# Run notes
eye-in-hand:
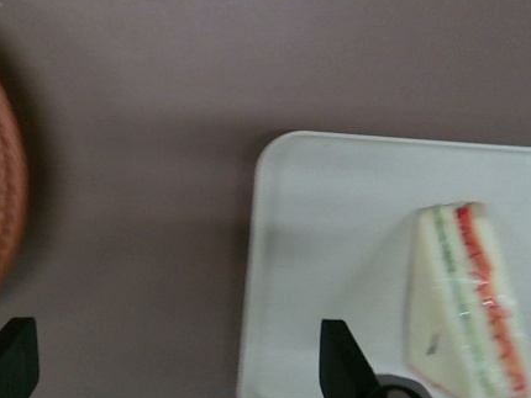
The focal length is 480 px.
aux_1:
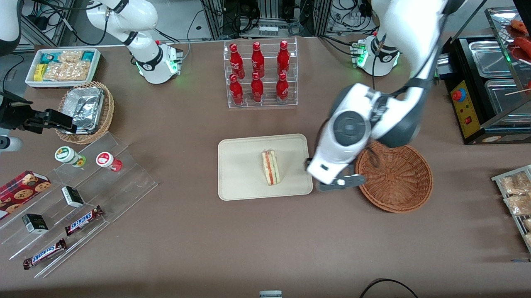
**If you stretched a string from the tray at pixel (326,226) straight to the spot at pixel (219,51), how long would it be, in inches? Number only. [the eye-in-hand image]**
6.4

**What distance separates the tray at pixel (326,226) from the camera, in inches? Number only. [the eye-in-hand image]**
15.4

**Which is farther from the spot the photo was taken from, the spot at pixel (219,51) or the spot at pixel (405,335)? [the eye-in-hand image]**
spot at pixel (405,335)

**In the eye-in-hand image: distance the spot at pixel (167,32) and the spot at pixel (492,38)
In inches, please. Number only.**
9.2

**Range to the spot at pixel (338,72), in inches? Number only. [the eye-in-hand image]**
14.0

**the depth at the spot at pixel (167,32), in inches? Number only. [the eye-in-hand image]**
13.5

